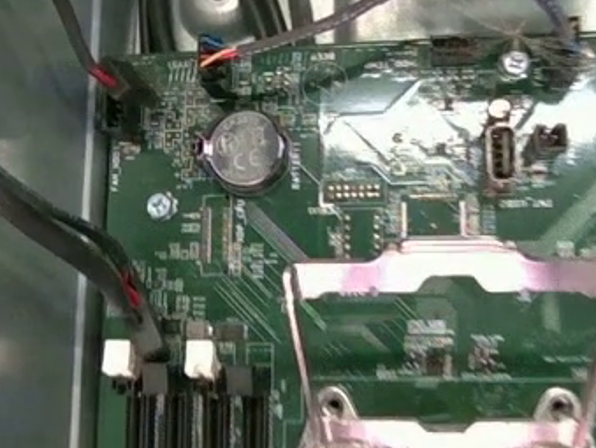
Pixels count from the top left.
Measured from the camera, pixel (138, 190) is 19.2 cm away.
The cpu cover at (457, 341) appears at a camera distance of 17.1 cm.
Pixel (523, 248) is at a depth of 17.2 cm.
From where the picture was taken, pixel (491, 167) is about 16.9 cm away.
From where the picture was taken, pixel (493, 419) is about 16.6 cm away.
Along the camera's viewing axis, pixel (558, 16) is 14.4 cm out.
